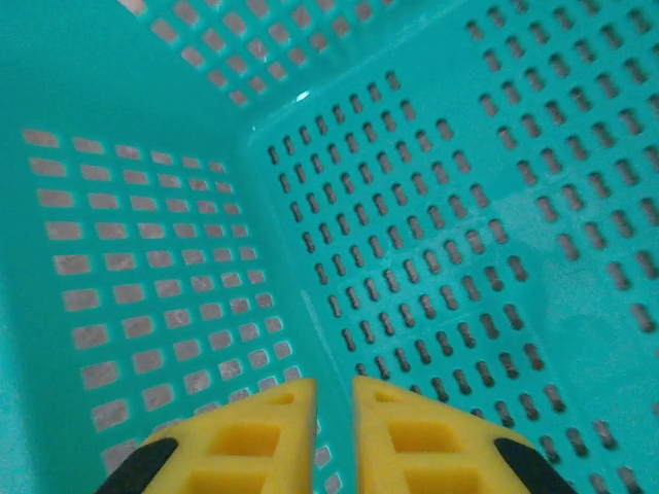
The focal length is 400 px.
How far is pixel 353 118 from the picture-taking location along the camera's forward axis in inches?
6.79

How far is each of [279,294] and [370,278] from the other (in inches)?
1.60

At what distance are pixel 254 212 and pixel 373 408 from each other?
12.7cm

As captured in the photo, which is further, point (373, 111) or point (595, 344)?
point (373, 111)

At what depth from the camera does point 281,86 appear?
181 mm

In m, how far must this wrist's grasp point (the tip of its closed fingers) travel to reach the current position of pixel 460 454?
0.038

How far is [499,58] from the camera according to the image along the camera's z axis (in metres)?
0.149

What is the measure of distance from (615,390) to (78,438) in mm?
156

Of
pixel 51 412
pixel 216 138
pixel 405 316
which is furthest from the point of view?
pixel 216 138

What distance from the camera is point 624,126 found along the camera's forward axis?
135 millimetres

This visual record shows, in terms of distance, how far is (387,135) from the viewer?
0.166 meters

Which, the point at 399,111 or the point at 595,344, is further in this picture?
the point at 399,111

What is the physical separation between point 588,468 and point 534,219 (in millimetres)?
85

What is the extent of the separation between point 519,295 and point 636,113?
0.072 metres

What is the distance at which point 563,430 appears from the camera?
0.444 feet

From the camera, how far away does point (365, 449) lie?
6.3 centimetres

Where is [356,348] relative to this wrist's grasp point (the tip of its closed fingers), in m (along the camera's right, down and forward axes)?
(0.009, 0.008, 0.071)

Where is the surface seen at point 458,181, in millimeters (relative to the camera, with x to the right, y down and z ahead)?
(48, -24, 154)

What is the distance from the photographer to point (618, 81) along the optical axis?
13.6 cm

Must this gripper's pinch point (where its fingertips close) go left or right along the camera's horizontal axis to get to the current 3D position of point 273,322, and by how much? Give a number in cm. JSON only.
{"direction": "left", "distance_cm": 2.5}

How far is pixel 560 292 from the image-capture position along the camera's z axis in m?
0.139

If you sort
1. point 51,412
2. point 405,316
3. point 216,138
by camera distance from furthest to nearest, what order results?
point 216,138 > point 405,316 > point 51,412

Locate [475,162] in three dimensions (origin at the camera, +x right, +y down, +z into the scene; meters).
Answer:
(0.054, -0.031, 0.152)

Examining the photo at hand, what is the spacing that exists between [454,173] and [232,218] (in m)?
0.094

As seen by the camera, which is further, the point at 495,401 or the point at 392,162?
the point at 392,162

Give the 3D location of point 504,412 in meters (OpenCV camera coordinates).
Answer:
(0.062, 0.061, 0.145)

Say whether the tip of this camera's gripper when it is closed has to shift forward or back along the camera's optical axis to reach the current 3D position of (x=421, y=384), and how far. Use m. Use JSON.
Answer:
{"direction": "forward", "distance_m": 0.061}
